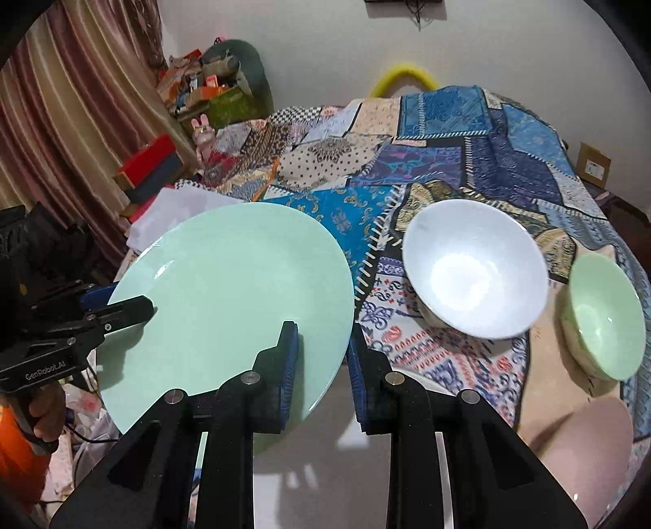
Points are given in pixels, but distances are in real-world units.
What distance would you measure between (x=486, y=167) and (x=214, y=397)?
0.52 m

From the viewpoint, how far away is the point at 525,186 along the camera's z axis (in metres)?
0.31

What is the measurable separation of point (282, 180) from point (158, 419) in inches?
22.67

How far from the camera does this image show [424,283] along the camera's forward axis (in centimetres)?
21.9

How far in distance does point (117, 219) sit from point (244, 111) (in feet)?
3.52

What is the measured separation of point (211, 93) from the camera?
1119mm

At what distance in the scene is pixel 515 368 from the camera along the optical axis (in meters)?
0.15

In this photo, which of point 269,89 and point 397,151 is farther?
point 269,89

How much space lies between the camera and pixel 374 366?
8.5cm

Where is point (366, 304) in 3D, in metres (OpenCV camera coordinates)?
(0.045, 0.031, 0.228)

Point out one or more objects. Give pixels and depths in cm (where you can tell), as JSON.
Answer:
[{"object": "smaller pale-green ceramic bowl", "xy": [601, 318]}, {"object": "white round ceramic bowl", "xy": [476, 268], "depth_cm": 22.2}]

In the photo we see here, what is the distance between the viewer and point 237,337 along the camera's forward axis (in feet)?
0.45

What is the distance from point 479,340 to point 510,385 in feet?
0.17

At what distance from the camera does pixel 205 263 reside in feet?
0.55

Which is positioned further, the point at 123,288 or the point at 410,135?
the point at 410,135

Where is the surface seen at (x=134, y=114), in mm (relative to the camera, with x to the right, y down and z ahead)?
(-1198, -1017, 1059)

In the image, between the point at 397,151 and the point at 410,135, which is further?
the point at 410,135

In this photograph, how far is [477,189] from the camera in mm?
328
